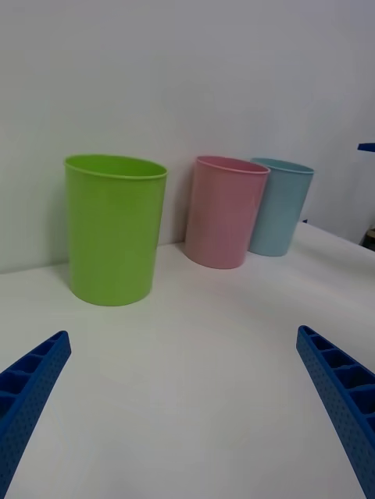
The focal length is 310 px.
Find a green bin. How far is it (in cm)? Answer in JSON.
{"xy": [116, 230], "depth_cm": 44.4}
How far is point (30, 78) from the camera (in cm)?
44.5
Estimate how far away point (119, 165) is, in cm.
54.6
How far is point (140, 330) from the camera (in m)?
0.459
